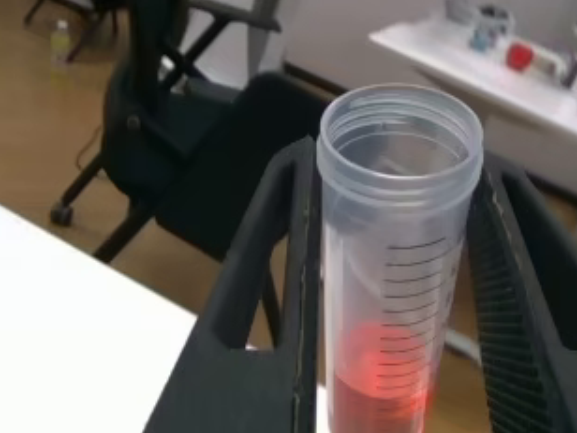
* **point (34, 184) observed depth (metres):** 1.77
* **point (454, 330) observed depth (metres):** 1.77
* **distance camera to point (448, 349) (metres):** 1.68
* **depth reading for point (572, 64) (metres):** 1.62
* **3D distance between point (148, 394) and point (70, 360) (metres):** 0.05
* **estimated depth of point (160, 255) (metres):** 1.66
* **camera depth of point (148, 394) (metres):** 0.37
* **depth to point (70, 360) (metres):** 0.37
